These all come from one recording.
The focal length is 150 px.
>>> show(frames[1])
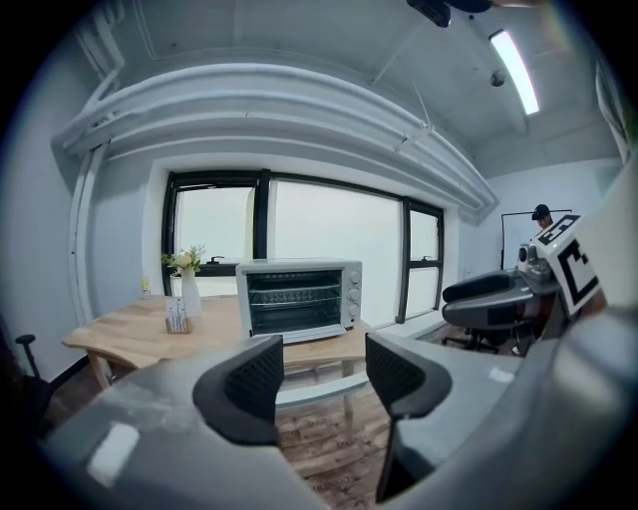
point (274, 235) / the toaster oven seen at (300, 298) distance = 1.0 metres
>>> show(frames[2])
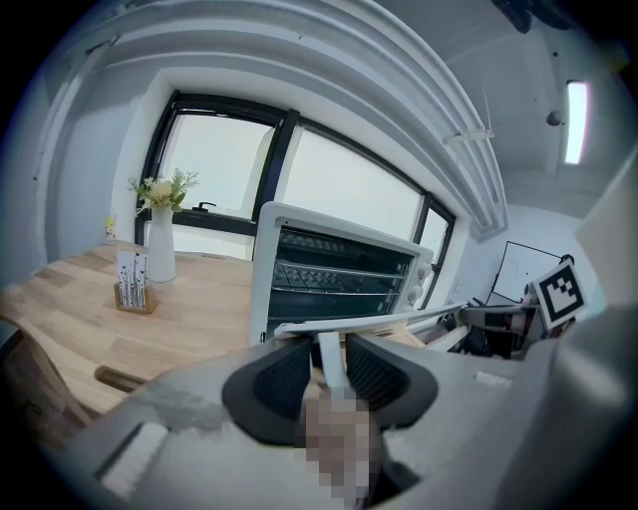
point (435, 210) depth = 1.6 metres
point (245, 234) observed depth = 1.0 metres
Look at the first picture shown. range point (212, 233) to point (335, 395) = 1.4 metres
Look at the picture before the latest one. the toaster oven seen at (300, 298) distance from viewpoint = 0.5 metres
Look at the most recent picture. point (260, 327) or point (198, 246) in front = Point (260, 327)
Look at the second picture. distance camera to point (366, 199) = 1.3 metres
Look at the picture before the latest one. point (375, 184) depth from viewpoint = 1.5 metres
